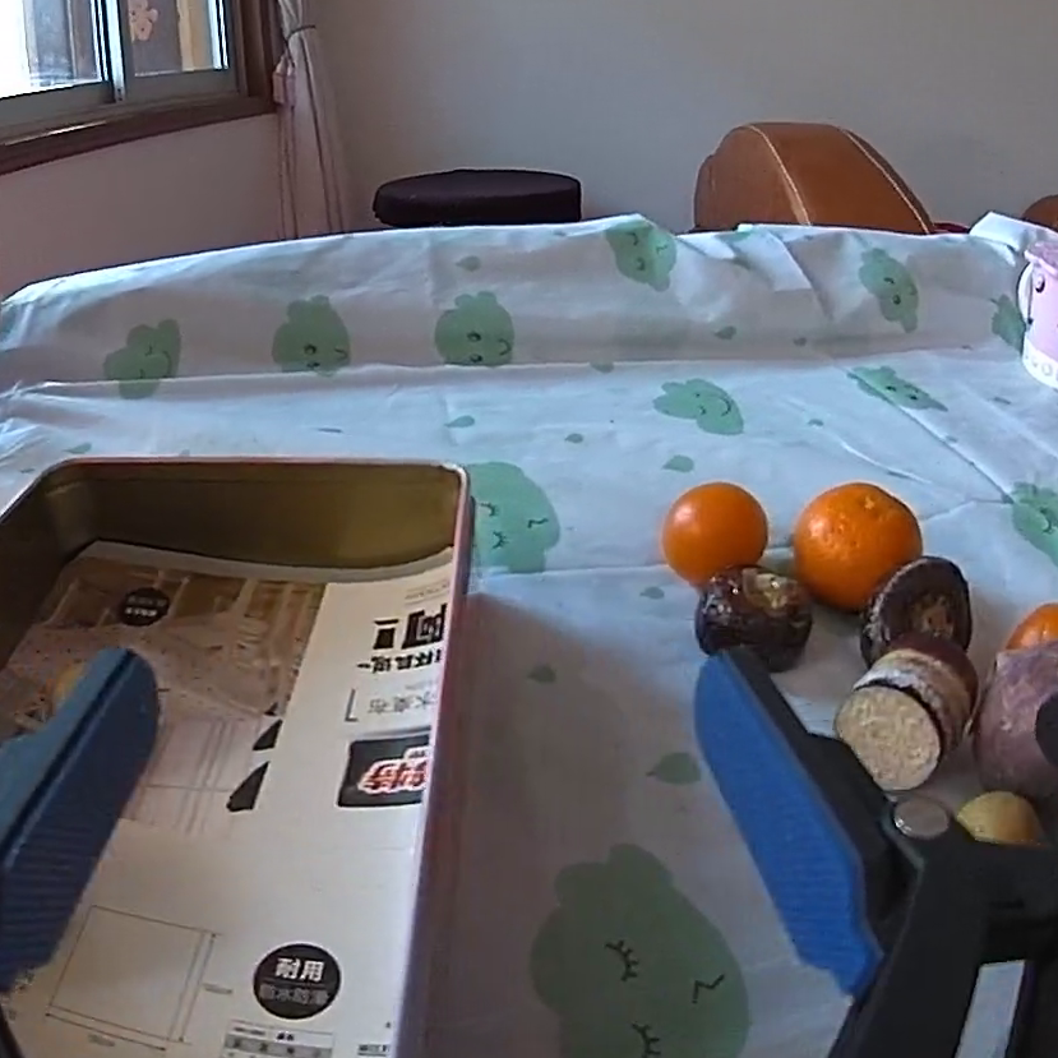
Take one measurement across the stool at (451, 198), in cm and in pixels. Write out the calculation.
Actual size ≈ 56.8 cm
Edges: (374, 201), (580, 194)
Size in the image = √((580 − 374)² + (201 − 194)²) = 206 px
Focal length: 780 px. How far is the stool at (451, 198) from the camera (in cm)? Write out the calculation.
Distance from the camera = focal length × actual size ÷ size in the image = 780 × 56.8 ÷ 206 = 215.1 cm
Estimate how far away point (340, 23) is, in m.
2.323
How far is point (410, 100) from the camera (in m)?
2.392
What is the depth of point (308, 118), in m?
2.196
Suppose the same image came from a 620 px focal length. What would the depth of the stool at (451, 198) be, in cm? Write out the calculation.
Distance from the camera = focal length × actual size ÷ size in the image = 620 × 56.8 ÷ 206 = 171.0 cm
